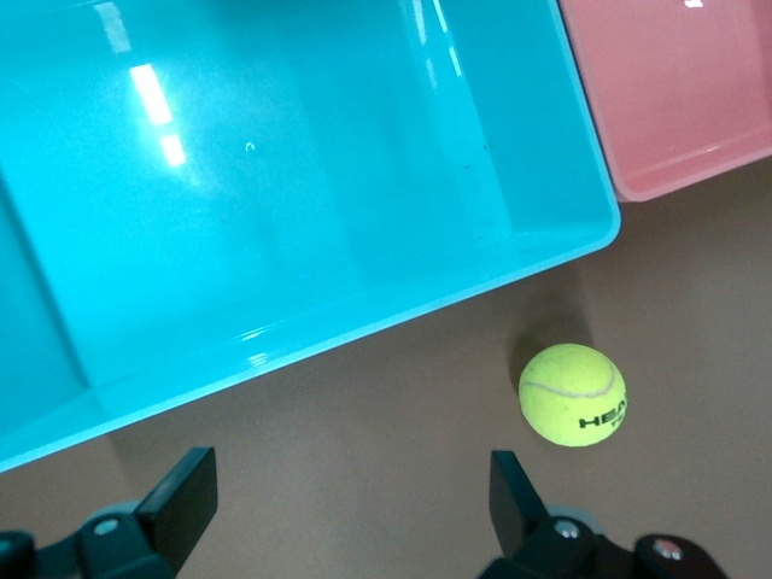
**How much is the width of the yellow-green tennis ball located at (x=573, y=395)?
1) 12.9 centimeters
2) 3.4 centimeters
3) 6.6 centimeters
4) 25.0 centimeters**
3) 6.6 centimeters

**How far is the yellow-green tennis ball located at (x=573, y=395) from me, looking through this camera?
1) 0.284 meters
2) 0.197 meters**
1) 0.284 meters

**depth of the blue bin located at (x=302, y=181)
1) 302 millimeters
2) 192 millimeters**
1) 302 millimeters

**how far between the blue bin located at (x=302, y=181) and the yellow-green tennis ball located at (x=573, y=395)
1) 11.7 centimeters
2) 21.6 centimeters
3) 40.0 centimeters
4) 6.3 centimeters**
2) 21.6 centimeters

